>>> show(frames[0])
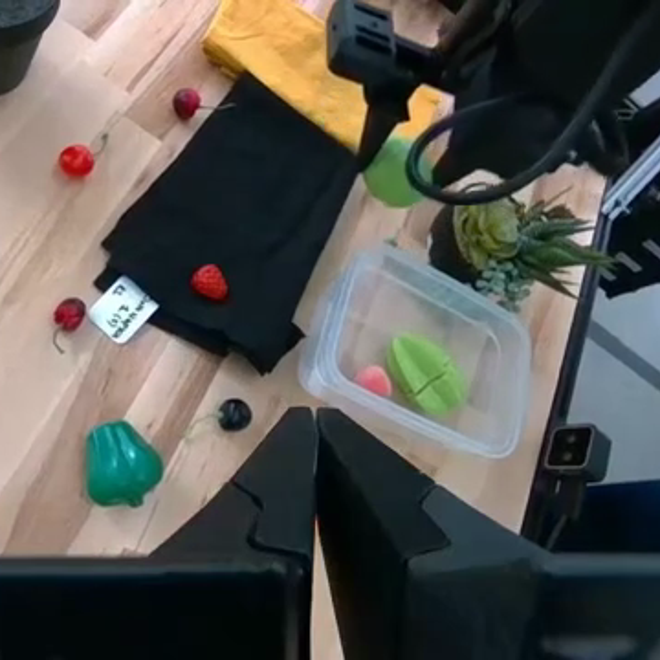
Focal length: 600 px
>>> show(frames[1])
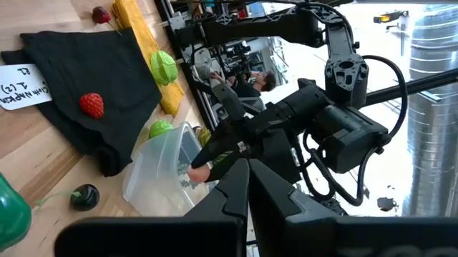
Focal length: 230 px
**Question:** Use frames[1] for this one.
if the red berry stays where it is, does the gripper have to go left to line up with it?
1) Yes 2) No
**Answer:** 1)

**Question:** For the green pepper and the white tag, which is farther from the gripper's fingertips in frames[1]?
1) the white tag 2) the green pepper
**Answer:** 1)

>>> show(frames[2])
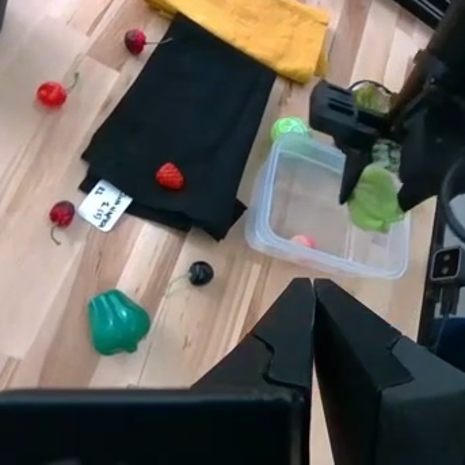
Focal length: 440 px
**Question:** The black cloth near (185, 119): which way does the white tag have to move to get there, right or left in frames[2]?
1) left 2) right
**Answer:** 2)

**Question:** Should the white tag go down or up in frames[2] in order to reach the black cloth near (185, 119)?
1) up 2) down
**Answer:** 1)

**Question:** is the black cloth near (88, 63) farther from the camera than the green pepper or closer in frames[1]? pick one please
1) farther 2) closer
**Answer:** 1)

